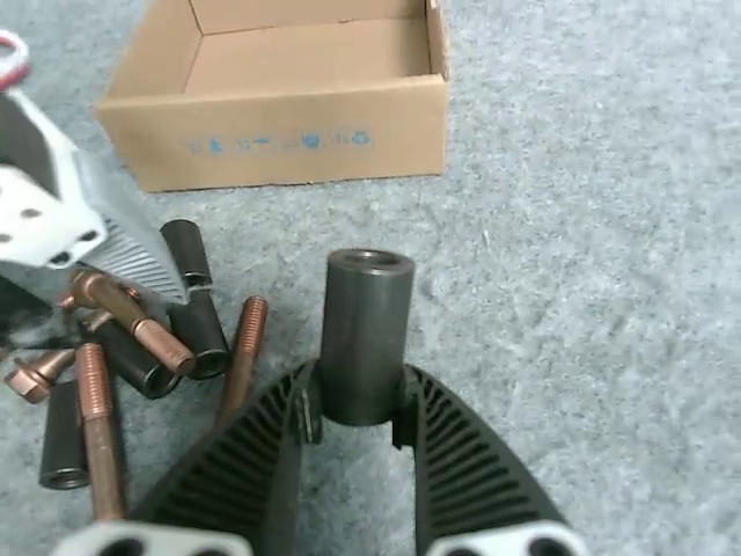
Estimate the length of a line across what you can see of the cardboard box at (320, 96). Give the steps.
True size ≈ 14.8 cm
Opposite edges: (103, 96), (447, 96)
Size in the image = 447 − 103 = 344 px
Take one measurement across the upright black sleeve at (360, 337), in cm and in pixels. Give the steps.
True size ≈ 1.8 cm
Opposite edges: (322, 333), (406, 342)
Size in the image = √((406 − 322)² + (342 − 333)²) = 84 px
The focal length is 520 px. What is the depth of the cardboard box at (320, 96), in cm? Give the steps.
Depth = focal length × true size ÷ size in the image = 520 × 14.8 ÷ 344 = 22.4 cm
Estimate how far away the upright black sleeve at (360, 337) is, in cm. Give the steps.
Depth = focal length × true size ÷ size in the image = 520 × 1.8 ÷ 84 = 11.1 cm
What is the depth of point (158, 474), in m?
0.181
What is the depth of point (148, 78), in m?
0.264
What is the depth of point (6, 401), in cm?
20.3
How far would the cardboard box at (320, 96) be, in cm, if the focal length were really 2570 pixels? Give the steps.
Depth = focal length × true size ÷ size in the image = 2570 × 14.8 ÷ 344 = 110.6 cm
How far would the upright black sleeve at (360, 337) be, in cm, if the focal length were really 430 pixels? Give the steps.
Depth = focal length × true size ÷ size in the image = 430 × 1.8 ÷ 84 = 9.2 cm
